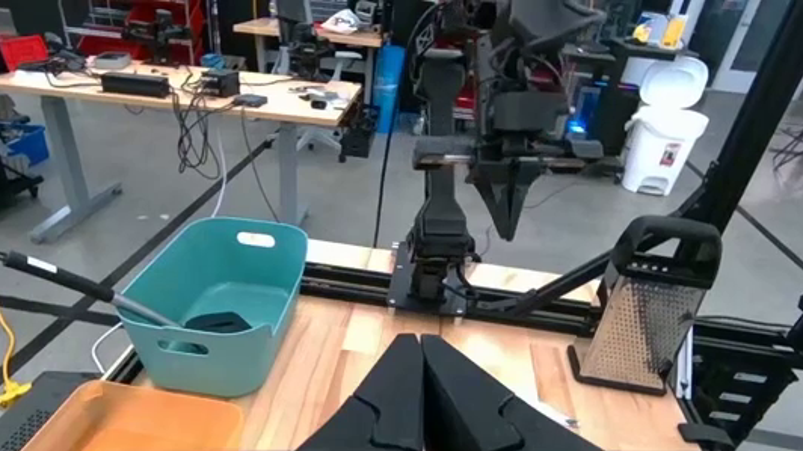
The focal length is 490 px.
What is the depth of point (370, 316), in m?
0.78
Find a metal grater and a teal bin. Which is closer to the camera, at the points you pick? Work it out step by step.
Metal grater: pixel (658, 285), depth: about 60.6 cm
Teal bin: pixel (228, 269), depth: about 80.2 cm
Depths: 60.6 < 80.2
Closer to the camera: metal grater
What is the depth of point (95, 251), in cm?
244.6
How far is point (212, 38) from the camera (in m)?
3.99
